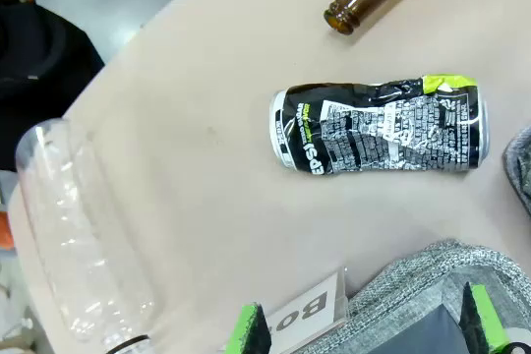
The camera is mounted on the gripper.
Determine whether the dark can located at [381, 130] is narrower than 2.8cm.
No
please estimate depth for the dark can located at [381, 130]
20.2cm
